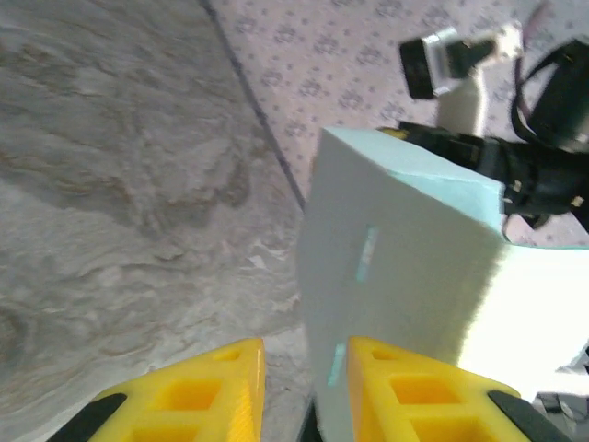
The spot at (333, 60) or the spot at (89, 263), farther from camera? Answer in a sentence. The spot at (333, 60) lies farther out.
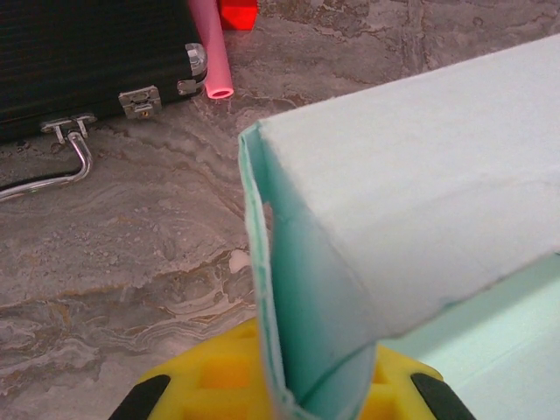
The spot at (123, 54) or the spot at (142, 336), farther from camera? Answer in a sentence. The spot at (142, 336) lies farther out.
